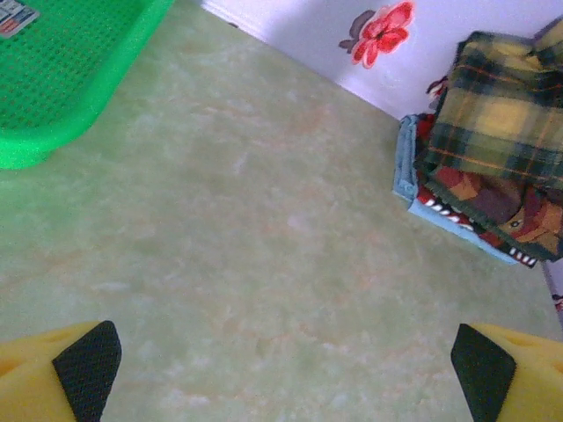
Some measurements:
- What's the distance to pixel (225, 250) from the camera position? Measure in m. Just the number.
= 0.368
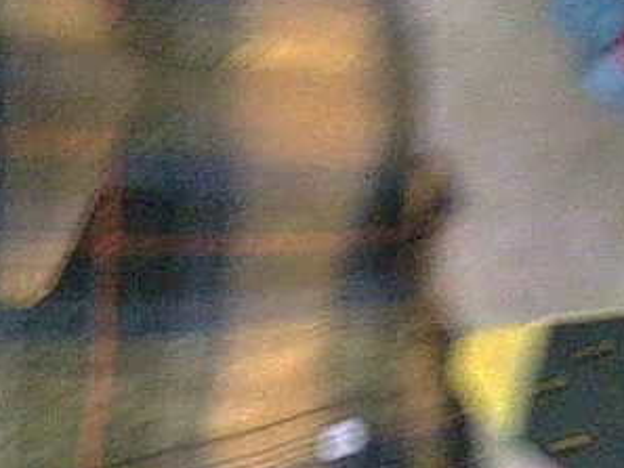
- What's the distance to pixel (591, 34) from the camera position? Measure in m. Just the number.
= 0.430
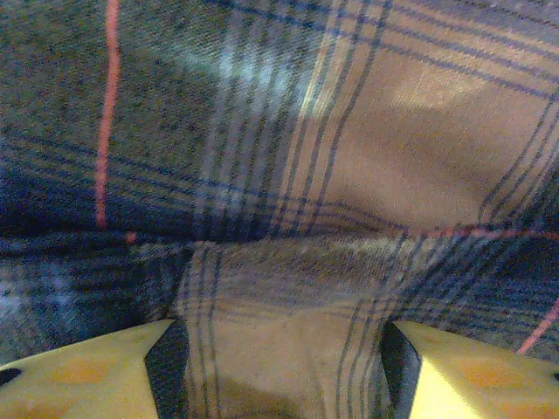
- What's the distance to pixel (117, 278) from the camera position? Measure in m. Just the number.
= 0.082
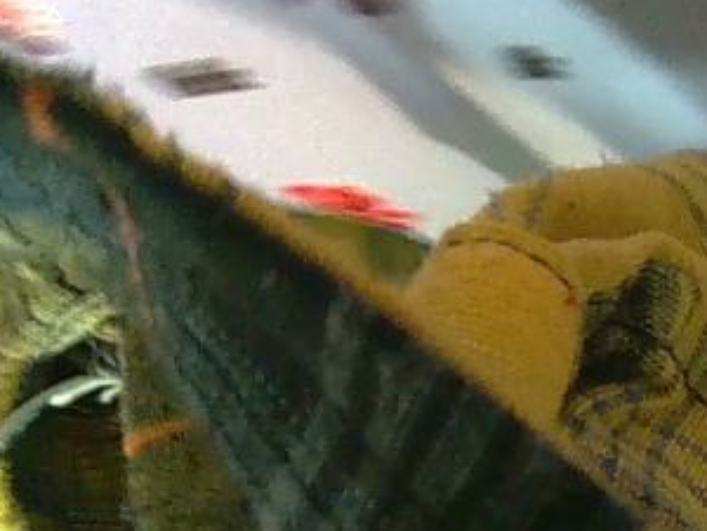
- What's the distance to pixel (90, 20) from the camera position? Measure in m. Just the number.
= 0.621
